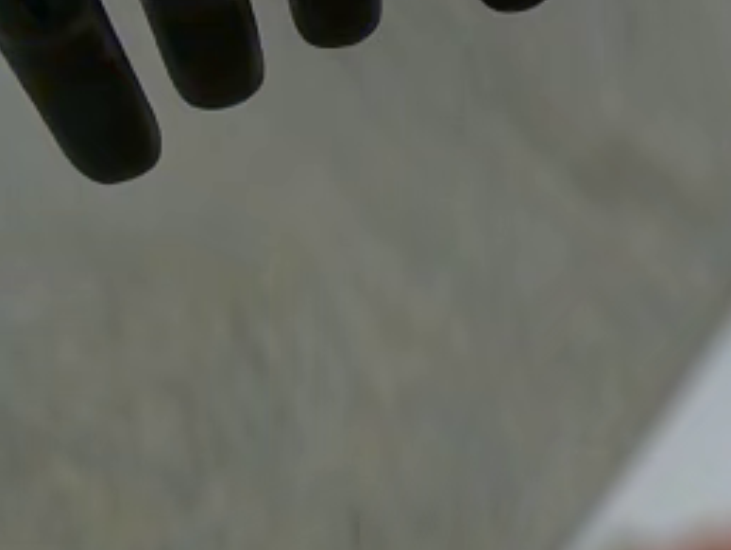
**Please report the distance between the lens and the surface at (327, 540).**
~0.565 meters

**what is distance between the surface at (29, 242) and the surface at (616, 231)**
~0.297 meters

**What distance separates the surface at (372, 304) from the surface at (327, 540)?**
~0.122 meters

**What is the depth value of the surface at (29, 242)?**
~0.554 meters

**What is the depth value of the surface at (242, 528)?**
~0.558 meters

